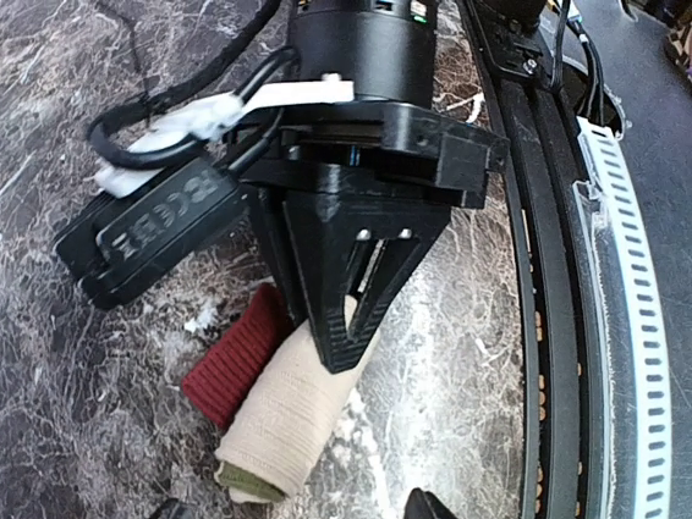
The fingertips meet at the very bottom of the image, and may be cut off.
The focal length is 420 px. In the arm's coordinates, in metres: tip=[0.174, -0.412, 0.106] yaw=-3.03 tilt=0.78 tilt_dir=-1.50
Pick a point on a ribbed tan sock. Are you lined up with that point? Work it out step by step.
Ribbed tan sock: at (274, 440)
Where the gripper would land, going straight down: (291, 487)
Gap right in the picture: about -0.006 m
Gap up in the picture: about 0.019 m
Picture right, in the arm's axes = (cos(yaw), sin(yaw)) = (cos(-3.03), sin(-3.03)) = (-0.994, -0.111)
Picture up, in the arm's axes = (-sin(yaw), cos(yaw)) = (0.111, -0.994)
Move = gap right * picture right + gap up * picture up = -0.006 * (-0.994, -0.111) + 0.019 * (0.111, -0.994) = (0.008, -0.018) m
Target = tip + move = (0.174, -0.412) + (0.008, -0.018) = (0.182, -0.430) m
Length of the move = sqrt(0.008^2 + (-0.018)^2) = 0.01970 m
Lined up (within 0.02 m)? 0.01970 < 0.02, so yes
